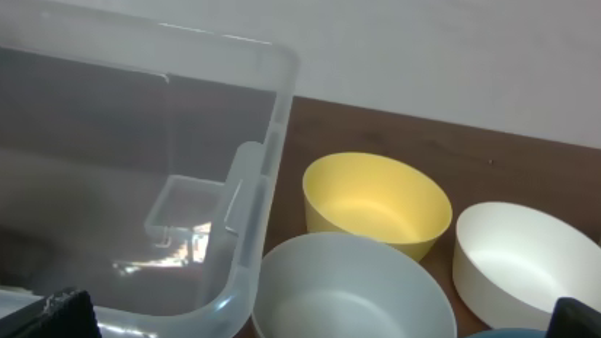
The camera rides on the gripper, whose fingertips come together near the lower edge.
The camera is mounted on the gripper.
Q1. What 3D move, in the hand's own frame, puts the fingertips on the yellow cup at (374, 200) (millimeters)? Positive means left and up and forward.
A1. (-52, -136, 297)

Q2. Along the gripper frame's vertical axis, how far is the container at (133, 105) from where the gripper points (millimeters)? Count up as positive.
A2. -41

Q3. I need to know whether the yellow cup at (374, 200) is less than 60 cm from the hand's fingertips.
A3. yes

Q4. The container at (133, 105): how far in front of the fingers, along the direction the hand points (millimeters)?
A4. 274

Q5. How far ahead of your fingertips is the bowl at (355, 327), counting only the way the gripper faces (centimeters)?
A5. 16.0

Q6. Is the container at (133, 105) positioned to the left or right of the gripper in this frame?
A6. left

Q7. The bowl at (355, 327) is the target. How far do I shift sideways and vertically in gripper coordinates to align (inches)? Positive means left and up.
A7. (-1.0, -6.0)

